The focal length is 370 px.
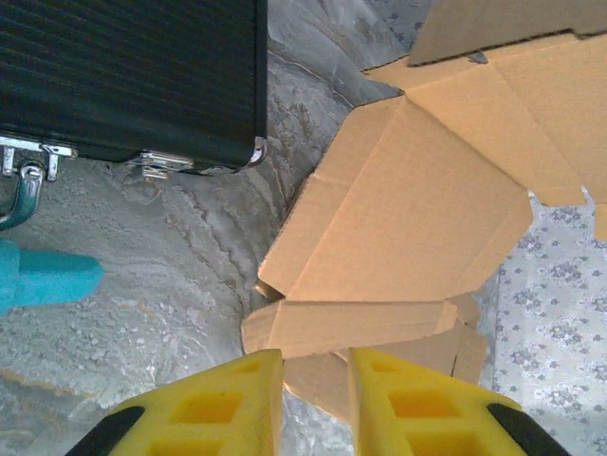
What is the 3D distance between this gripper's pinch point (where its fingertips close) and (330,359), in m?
0.255

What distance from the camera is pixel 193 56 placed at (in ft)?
0.556

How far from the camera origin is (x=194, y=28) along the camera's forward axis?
0.170 meters

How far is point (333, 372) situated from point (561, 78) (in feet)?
0.902

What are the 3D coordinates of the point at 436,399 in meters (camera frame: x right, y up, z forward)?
(0.024, -0.032, 0.069)

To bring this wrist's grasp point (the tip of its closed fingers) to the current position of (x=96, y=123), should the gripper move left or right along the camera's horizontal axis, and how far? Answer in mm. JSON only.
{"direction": "left", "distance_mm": 84}

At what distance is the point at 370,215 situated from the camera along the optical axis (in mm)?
267

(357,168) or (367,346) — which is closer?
(357,168)

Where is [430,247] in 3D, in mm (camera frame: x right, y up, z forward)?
(113, -17, 345)

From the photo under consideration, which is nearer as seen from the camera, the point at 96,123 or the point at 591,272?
the point at 96,123

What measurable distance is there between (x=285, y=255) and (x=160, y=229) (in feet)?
0.262

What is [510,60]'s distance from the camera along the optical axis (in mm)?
175

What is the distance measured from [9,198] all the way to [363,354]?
0.178 meters

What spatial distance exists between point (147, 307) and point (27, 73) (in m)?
0.134

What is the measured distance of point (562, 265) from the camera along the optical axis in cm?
71.7

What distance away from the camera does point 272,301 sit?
0.935 ft

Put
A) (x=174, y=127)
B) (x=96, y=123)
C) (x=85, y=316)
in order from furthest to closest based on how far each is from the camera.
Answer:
1. (x=85, y=316)
2. (x=174, y=127)
3. (x=96, y=123)

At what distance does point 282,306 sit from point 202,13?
185 mm

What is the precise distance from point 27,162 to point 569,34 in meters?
0.232

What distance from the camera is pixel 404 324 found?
40.4 cm

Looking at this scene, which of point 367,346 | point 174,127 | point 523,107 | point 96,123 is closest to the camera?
point 96,123

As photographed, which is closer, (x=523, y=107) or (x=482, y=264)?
(x=523, y=107)

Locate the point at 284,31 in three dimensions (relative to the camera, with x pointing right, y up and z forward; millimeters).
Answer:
(-20, 162, 306)

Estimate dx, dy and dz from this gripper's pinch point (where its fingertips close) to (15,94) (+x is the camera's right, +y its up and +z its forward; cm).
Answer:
(-10.0, 8.0, 3.1)

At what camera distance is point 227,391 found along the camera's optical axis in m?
0.070

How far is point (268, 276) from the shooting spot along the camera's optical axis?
9.78 inches

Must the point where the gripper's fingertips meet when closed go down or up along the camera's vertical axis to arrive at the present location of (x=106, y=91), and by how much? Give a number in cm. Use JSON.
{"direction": "up", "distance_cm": 8.8}
